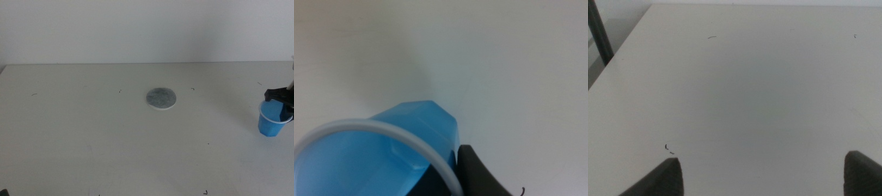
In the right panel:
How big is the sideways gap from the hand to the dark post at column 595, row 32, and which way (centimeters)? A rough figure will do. To be in line with the dark post at column 595, row 32, the fingertips should slide 23 cm to the left.
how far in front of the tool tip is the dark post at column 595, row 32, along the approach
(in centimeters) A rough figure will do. Looking down the gripper's axis, the fingertips are behind the dark post at column 595, row 32 by 29 cm.
